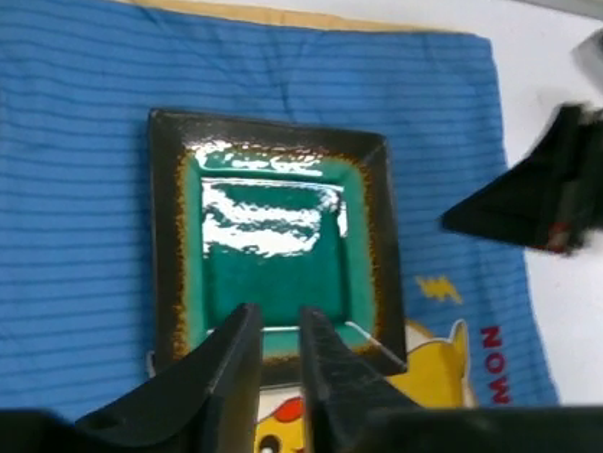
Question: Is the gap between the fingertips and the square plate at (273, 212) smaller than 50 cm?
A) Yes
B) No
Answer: A

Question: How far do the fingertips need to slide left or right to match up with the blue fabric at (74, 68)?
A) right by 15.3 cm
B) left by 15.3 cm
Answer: B

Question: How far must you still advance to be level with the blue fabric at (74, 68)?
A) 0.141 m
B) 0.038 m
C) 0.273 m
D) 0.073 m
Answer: C

